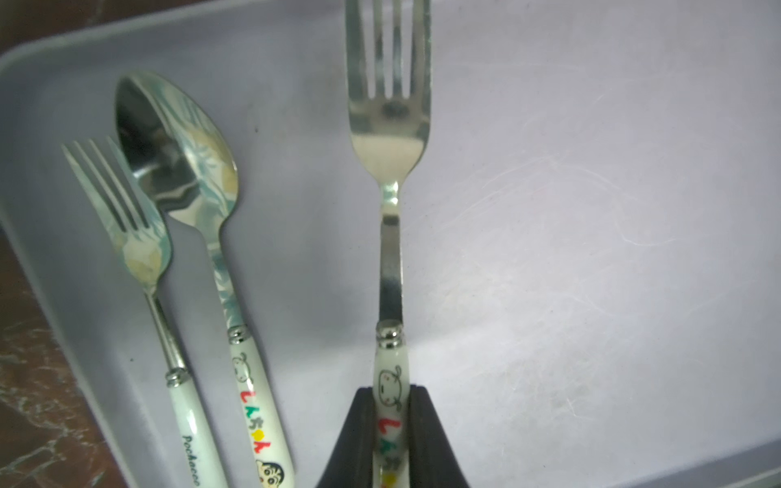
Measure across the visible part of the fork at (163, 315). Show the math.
Real span ≈ 14.3 cm
Edge pixels: (97, 145), (219, 456)
Apparent span = sqrt((219 - 97)^2 + (456 - 145)^2) = 334 px
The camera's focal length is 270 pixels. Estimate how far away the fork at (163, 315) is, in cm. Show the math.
Depth = focal length * real span / apparent span = 270 * 14.3 / 334 = 11.6 cm
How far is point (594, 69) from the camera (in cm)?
12.1
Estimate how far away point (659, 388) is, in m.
0.154
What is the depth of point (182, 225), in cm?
11.9
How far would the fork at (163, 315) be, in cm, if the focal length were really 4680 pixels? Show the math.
Depth = focal length * real span / apparent span = 4680 * 14.3 / 334 = 200.4 cm
